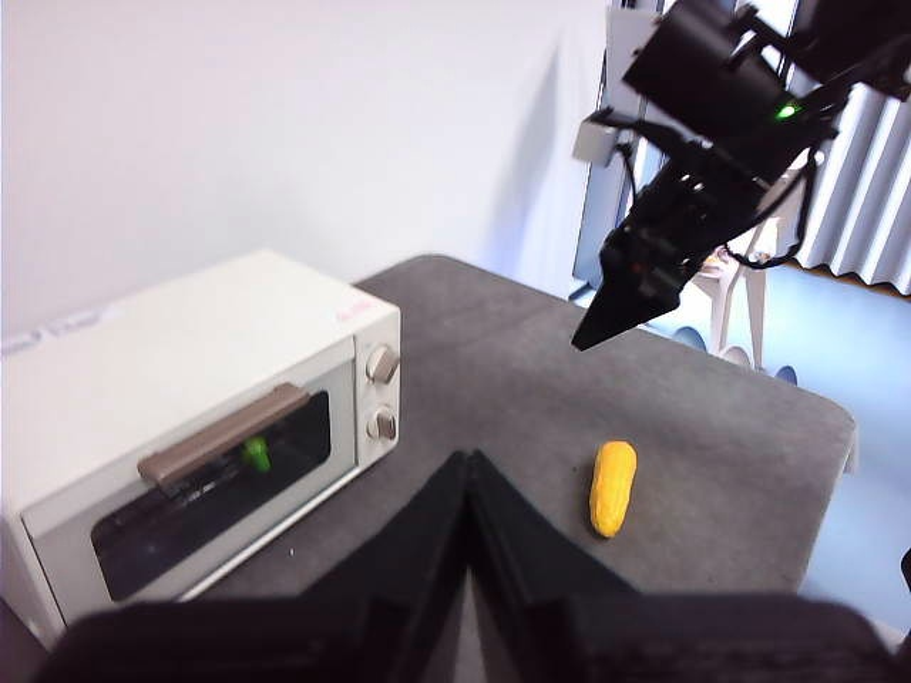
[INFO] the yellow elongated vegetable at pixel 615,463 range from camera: 71.8 cm
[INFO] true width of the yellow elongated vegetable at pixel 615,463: 3.8 cm
